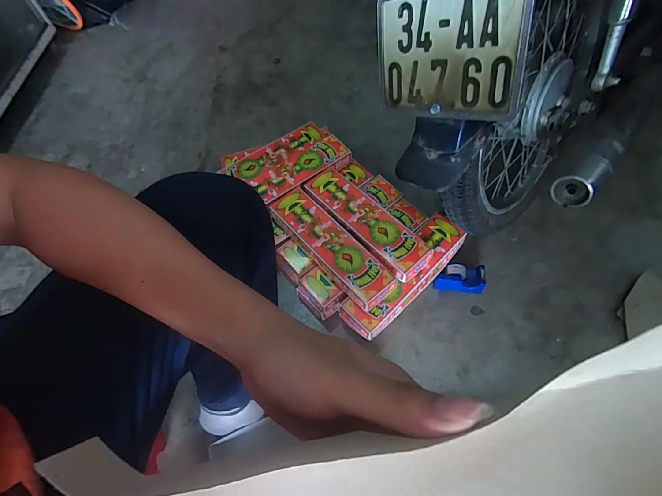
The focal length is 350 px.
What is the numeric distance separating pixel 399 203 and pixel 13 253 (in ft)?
3.221

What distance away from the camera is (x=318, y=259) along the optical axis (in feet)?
2.360

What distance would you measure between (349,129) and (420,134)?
0.602 meters

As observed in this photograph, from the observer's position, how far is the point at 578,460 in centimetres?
14.7

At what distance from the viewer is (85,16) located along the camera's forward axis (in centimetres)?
134.3

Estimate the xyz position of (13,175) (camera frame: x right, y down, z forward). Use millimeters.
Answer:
(-237, -54, 261)

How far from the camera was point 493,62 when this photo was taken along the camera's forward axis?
0.390 m

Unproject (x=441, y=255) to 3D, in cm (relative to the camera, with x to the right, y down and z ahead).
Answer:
(23.3, 1.5, 73.5)

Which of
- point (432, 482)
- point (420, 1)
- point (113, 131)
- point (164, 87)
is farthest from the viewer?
point (164, 87)

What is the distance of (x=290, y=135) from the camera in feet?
3.051

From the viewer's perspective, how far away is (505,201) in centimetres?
80.0

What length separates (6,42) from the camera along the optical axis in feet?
3.676

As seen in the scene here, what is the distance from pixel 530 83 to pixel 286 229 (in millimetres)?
535

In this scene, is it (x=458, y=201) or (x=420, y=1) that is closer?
(x=420, y=1)

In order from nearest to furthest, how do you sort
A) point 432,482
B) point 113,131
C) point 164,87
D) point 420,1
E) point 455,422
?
point 455,422
point 432,482
point 420,1
point 113,131
point 164,87

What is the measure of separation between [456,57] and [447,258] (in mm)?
427

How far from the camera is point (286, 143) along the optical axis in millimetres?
922

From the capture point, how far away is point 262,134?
1.089 m

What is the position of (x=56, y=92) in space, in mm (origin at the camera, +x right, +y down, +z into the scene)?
(-916, -519, 1167)

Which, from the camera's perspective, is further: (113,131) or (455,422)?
(113,131)

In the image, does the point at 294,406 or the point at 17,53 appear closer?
the point at 294,406

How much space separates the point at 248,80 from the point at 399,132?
575 millimetres

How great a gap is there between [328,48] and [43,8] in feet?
3.468
